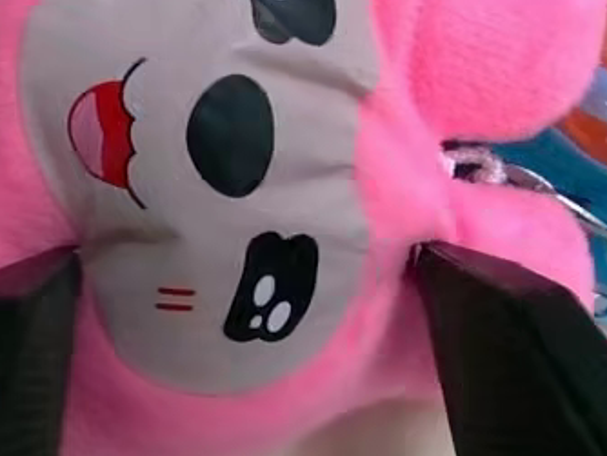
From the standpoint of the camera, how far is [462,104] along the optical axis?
0.10m

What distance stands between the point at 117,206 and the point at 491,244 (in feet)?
0.17

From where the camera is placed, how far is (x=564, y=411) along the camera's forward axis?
0.07m

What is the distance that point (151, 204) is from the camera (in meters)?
0.09

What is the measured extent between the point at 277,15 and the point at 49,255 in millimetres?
40

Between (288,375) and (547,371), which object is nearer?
(547,371)

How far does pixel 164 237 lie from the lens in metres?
0.09

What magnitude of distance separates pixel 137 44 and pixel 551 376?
0.06 m

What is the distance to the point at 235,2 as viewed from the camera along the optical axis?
0.269 feet

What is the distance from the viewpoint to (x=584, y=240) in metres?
0.12

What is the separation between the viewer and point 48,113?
84 millimetres

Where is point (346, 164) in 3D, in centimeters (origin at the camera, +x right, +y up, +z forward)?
(0.5, 0.8, 9.2)

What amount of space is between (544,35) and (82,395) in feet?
0.27

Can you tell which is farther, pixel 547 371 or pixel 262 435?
pixel 262 435

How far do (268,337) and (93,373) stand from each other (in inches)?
0.95

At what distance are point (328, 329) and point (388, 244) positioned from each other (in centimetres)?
1.4

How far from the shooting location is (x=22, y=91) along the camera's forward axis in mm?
84

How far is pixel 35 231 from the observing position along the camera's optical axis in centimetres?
9.0

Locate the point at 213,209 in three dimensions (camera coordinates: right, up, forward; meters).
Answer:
(-0.011, 0.002, 0.085)

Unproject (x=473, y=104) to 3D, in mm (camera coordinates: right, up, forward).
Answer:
(23, 17, 103)
